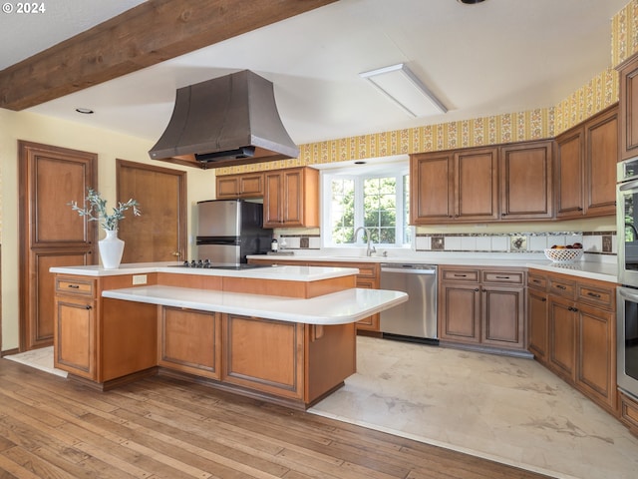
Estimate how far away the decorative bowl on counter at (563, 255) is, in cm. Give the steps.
Edges: (544, 253), (582, 254)
Real span ~ 34.2 cm
Span in pixels = sqrt((582 - 544)**2 + (254 - 253)**2) = 38 px
Focal length ~ 390 px
Distance from the camera = focal length * real span / span in pixels = 390 * 34.2 / 38 = 351.0 cm
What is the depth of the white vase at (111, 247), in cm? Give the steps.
Edges: (111, 230), (111, 269)
Real span ~ 30.2 cm
Span in pixels = 269 - 230 = 39 px
Distance from the camera = focal length * real span / span in pixels = 390 * 30.2 / 39 = 302.0 cm
